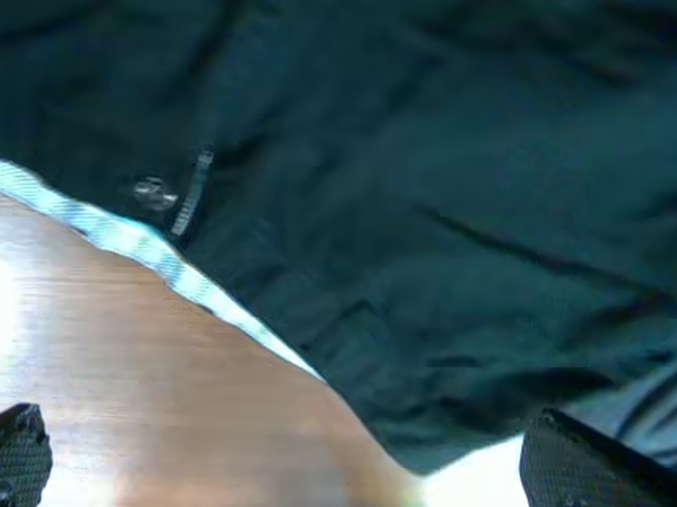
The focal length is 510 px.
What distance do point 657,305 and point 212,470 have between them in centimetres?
28.0

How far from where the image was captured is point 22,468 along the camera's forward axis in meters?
0.082

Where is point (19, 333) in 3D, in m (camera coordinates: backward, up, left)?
(-0.277, -0.047, 0.185)

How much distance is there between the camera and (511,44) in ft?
0.736

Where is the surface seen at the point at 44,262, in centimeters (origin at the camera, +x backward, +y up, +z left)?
(-25.8, -0.5, 15.8)

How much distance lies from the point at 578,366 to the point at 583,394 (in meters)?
0.018

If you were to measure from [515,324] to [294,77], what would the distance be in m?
0.174

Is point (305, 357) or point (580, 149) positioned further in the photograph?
point (305, 357)

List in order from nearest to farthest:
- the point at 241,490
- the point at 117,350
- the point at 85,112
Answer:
the point at 85,112
the point at 117,350
the point at 241,490

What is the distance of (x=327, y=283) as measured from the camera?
267mm

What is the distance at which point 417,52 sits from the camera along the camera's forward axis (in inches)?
8.79

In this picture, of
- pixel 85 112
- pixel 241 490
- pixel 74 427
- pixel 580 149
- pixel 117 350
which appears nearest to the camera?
pixel 85 112

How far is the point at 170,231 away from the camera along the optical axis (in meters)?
0.247

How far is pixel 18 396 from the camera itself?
298 millimetres

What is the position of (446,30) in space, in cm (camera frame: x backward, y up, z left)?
(-22.0, 9.5, -4.5)

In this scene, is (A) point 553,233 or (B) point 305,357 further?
(B) point 305,357

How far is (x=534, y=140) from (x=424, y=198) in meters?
0.055

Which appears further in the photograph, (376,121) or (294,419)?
(294,419)

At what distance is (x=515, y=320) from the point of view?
0.934ft

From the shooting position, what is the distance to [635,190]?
24.9cm

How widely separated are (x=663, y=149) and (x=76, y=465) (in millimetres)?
383

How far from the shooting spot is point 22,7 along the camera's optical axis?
20.0 centimetres

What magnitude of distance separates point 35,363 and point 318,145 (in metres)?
0.213
